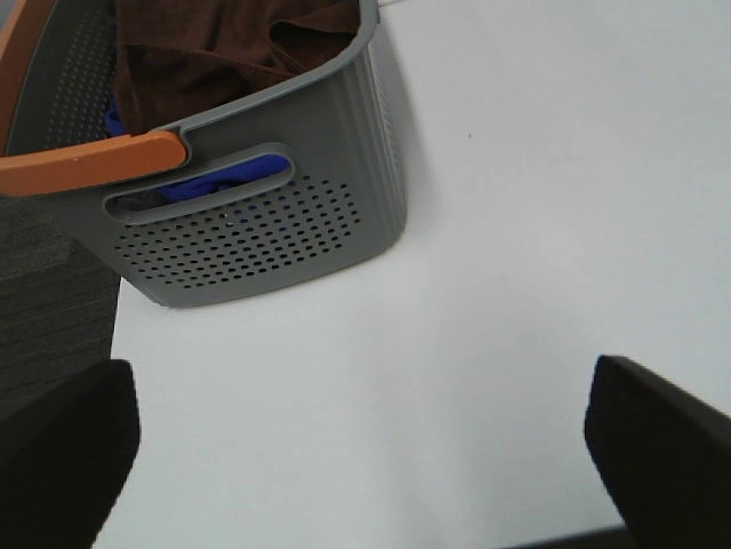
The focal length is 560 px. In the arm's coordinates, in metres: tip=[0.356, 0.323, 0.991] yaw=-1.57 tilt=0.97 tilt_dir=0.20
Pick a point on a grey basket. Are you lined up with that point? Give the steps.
Grey basket: at (263, 217)
Going straight down, the gripper lands at: (472, 539)
Offset right in the image: about -0.113 m
Offset up in the image: about 0.186 m
Image right, in the arm's axes = (cos(yaw), sin(yaw)) = (cos(-1.57), sin(-1.57)) = (0.001, -1.000)
Image up, in the arm's axes = (-sin(yaw), cos(yaw)) = (1.000, 0.001)
Move = offset right * image right + offset up * image up = -0.113 * (0.001, -1.000) + 0.186 * (1.000, 0.001) = (0.186, 0.113) m
Target = tip + move = (0.356, 0.323) + (0.186, 0.113) = (0.542, 0.436) m
Length of the move = sqrt(0.186^2 + 0.113^2) = 0.218 m
Lined up (within 0.02 m)? 0.218 >= 0.02, so no
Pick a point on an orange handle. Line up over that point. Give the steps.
Orange handle: at (91, 164)
Going straight down, the gripper lands at: (472, 539)
Offset right in the image: about -0.173 m
Offset up in the image: about 0.169 m
Image right, in the arm's axes = (cos(yaw), sin(yaw)) = (cos(-1.57), sin(-1.57)) = (0.001, -1.000)
Image up, in the arm's axes = (-sin(yaw), cos(yaw)) = (1.000, 0.001)
Move = offset right * image right + offset up * image up = -0.173 * (0.001, -1.000) + 0.169 * (1.000, 0.001) = (0.169, 0.173) m
Target = tip + move = (0.356, 0.323) + (0.169, 0.173) = (0.525, 0.496) m
Length of the move = sqrt(0.169^2 + 0.173^2) = 0.242 m
Lined up to begin with (within 0.02 m)? 0.242 >= 0.02, so no
